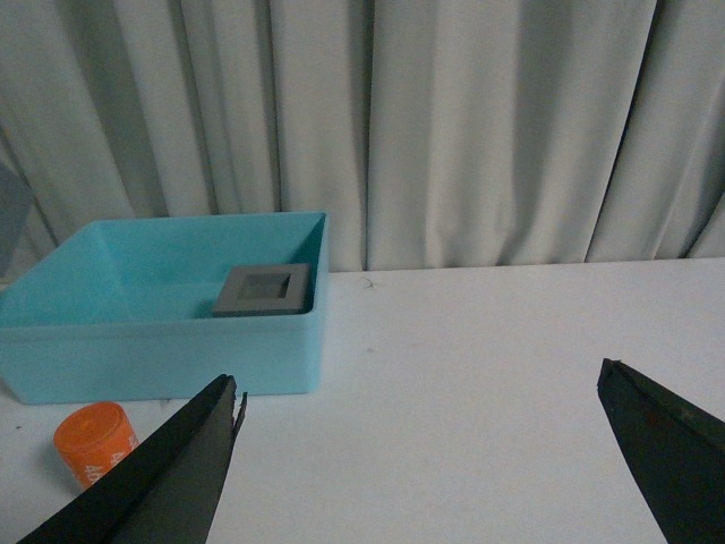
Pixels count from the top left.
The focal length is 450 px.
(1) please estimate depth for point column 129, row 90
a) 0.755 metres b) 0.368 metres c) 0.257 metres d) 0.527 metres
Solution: d
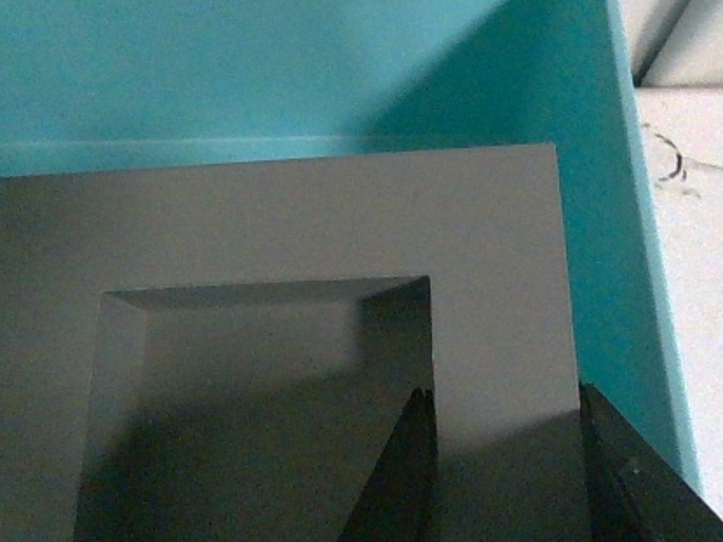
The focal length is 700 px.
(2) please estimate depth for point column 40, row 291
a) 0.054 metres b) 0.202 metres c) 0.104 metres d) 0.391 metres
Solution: c
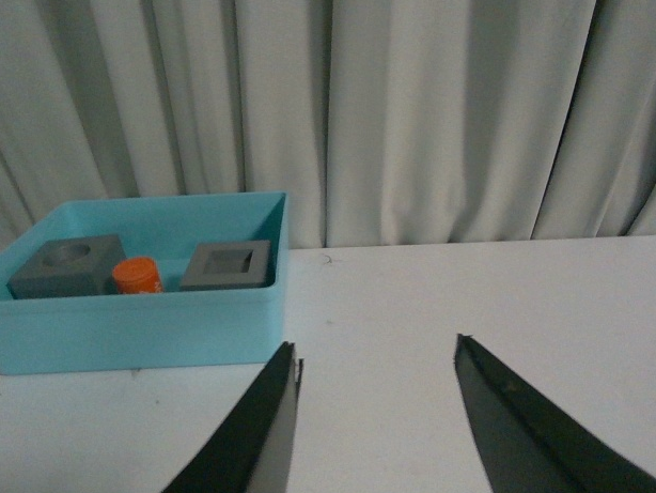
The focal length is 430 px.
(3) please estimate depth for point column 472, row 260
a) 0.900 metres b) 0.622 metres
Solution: b
